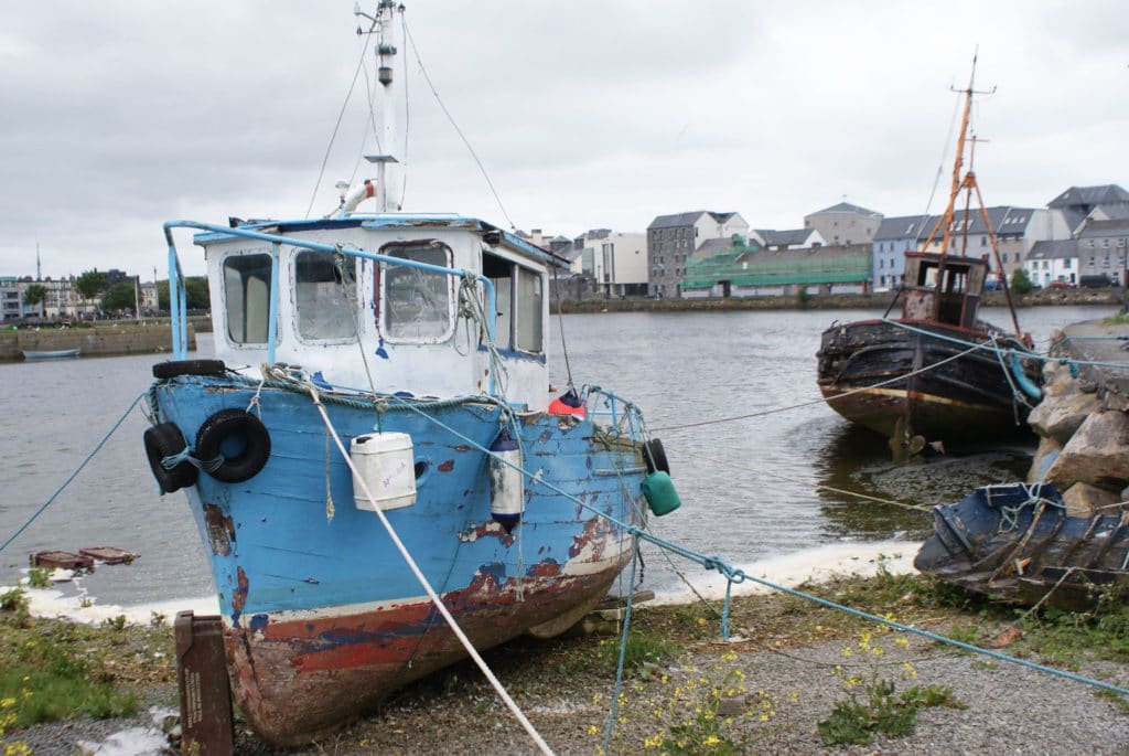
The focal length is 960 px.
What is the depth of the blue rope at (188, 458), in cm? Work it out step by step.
Edge pixels: (162, 457), (224, 461)
Physical size ~ 35.3 cm
Apparent size = sqrt((224 - 162)**2 + (461 - 457)**2) = 62 px
Depth = focal length * physical size / apparent size = 960 * 35.3 / 62 = 546.6 cm
